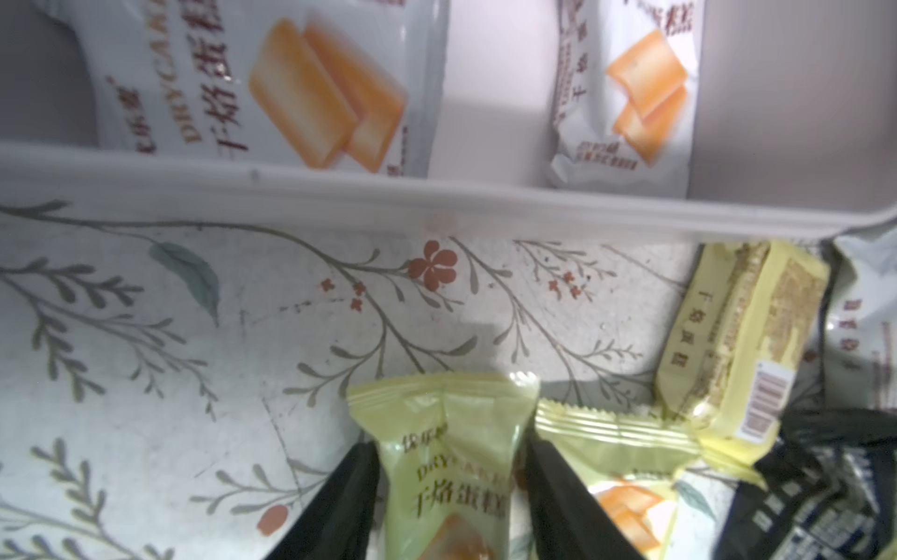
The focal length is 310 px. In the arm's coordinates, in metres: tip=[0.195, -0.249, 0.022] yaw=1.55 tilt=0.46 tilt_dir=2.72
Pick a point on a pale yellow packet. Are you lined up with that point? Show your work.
Pale yellow packet: pixel (446, 489)
Going straight down, the gripper lands at: (447, 457)
Gap right in the image ≈ -0.002 m
Gap up in the image ≈ -0.003 m
Image right, in the arm's axes = (cos(yaw), sin(yaw)) = (cos(1.55), sin(1.55)) = (0.021, 1.000)
Image up, in the arm's axes = (-sin(yaw), cos(yaw)) = (-1.000, 0.021)
Move = gap right · image right + gap up · image up = -0.002 · (0.021, 1.000) + (-0.003) · (-1.000, 0.021) = (0.003, -0.002) m
New position = tip + move = (0.195, -0.249) + (0.003, -0.002) = (0.198, -0.251) m
Distance to move = √(0.003² + (-0.002)²) = 0.004 m
Lined up (within 0.02 m)? 0.004 < 0.02, so yes
